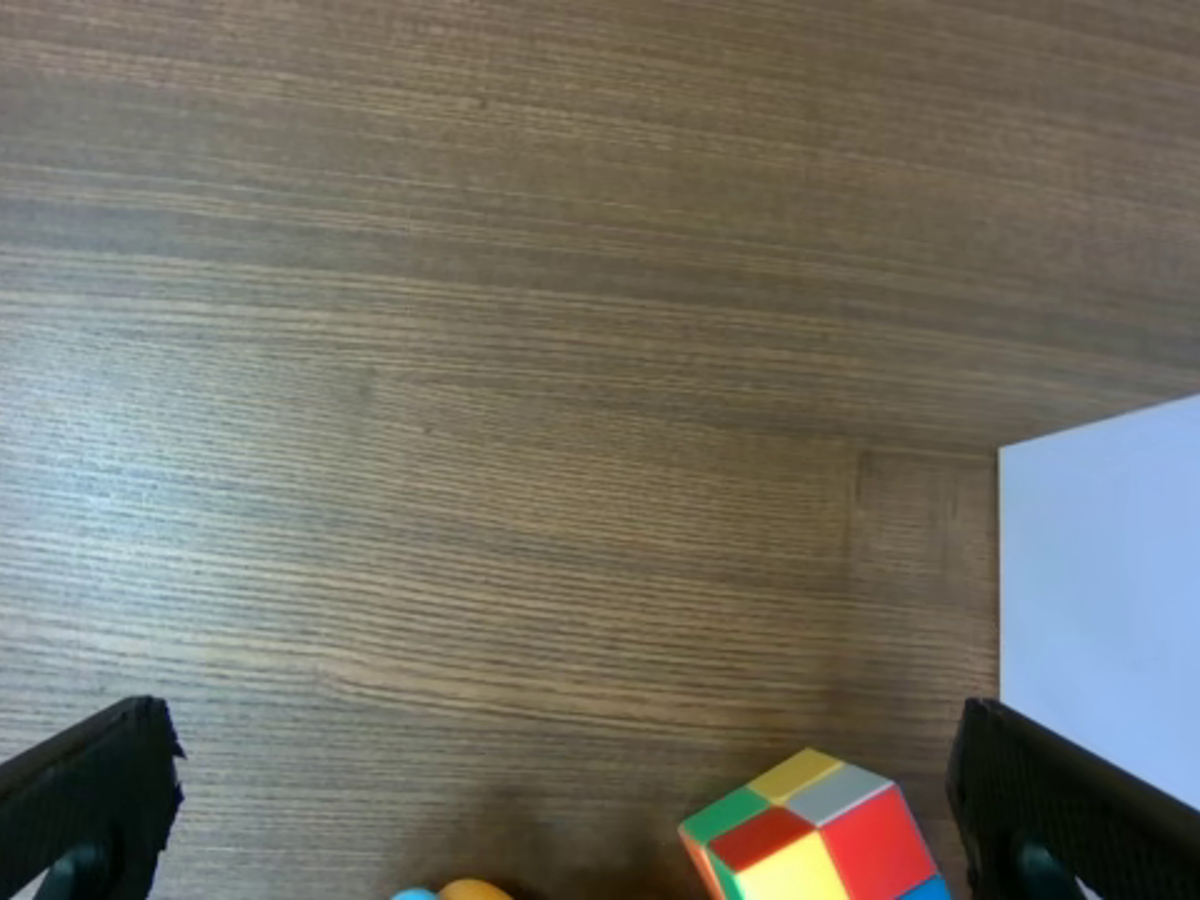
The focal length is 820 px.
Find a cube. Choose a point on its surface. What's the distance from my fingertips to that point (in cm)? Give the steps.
Where the fingertips would meet: at (558, 738), depth: about 9.5 cm
Cube: at (806, 836), depth: about 20.3 cm
Forward = object depth - fingertip depth = 20.3 - 9.5 = 10.8 cm
Right of the fingertips: about 6.1 cm
Down from the fingertips: about 6.3 cm
Straight-line distance = sqrt(forward^2 + right^2 + down^2) = sqrt(10.8^2 + 6.1^2 + 6.3^2) = 13.9 cm
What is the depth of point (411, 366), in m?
0.26
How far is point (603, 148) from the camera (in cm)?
28.5
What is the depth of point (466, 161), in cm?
27.7
